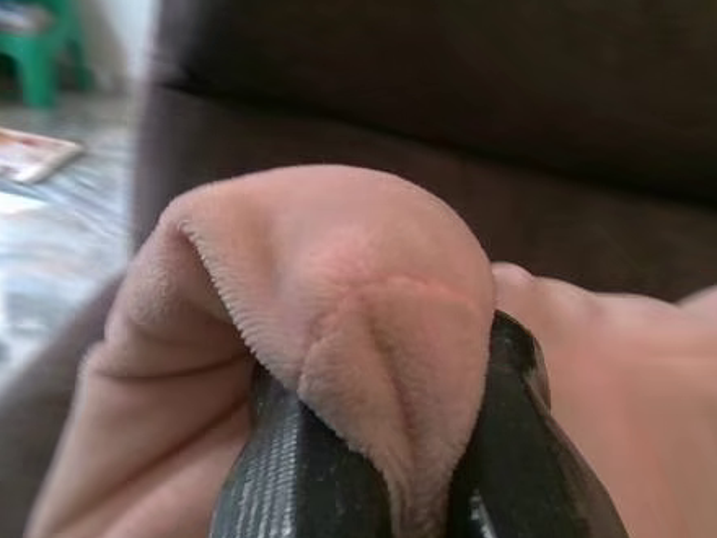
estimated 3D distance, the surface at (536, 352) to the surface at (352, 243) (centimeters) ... 3.2
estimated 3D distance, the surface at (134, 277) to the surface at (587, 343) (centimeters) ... 7.6
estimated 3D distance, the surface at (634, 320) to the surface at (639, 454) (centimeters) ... 3.8
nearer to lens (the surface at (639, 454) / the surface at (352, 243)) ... surface at (352, 243)
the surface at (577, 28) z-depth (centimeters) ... 48.0
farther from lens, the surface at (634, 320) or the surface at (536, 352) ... surface at (634, 320)
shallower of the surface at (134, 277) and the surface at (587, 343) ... surface at (134, 277)
